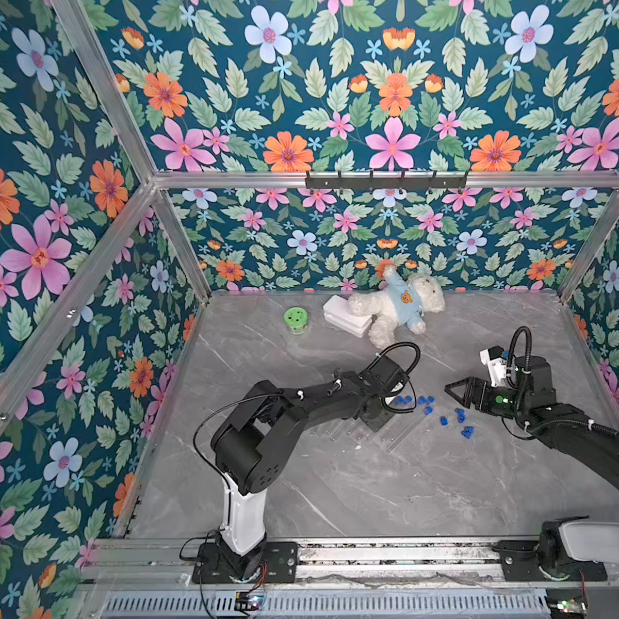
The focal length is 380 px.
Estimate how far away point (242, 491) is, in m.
0.509
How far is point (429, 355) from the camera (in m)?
1.071
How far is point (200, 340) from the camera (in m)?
1.115
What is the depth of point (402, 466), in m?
0.882
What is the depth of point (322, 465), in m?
0.883
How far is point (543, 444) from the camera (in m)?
0.666
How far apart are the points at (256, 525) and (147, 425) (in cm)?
52.3
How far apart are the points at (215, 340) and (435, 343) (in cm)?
64.8
